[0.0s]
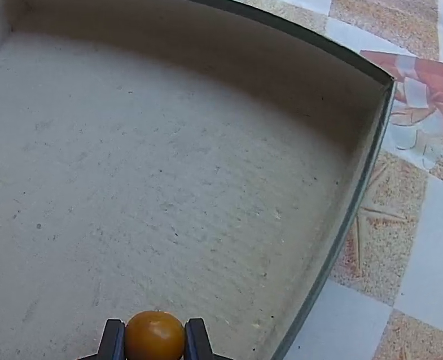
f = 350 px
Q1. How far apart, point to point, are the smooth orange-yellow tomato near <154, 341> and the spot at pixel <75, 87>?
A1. 0.126 meters

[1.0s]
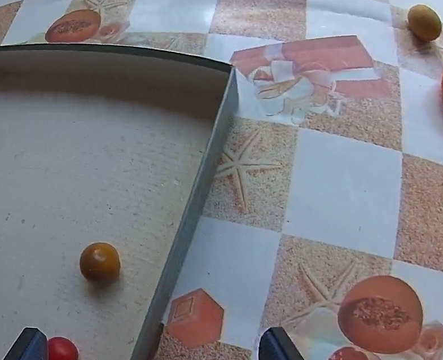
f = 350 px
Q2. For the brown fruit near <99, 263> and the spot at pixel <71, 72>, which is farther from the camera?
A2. the spot at pixel <71, 72>

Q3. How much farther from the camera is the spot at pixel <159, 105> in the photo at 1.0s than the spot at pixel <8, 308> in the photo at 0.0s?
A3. 0.083 meters

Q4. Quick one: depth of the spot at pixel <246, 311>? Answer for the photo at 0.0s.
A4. 0.130 meters

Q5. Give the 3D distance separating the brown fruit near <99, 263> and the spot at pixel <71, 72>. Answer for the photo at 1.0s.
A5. 0.143 meters

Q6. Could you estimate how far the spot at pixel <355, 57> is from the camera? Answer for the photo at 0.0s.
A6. 0.121 meters

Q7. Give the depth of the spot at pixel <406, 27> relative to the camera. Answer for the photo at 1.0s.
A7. 0.218 meters

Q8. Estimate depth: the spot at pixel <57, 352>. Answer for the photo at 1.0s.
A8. 0.156 meters

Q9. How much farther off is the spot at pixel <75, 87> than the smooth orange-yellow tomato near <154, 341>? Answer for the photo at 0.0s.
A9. 0.059 meters

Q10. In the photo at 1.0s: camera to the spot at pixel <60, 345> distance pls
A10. 0.159 meters

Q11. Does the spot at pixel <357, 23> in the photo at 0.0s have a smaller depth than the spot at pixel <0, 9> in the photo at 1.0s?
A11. yes

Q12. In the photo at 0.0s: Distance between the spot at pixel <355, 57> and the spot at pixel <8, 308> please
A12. 0.184 meters

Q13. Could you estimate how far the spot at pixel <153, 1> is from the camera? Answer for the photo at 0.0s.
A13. 0.144 meters

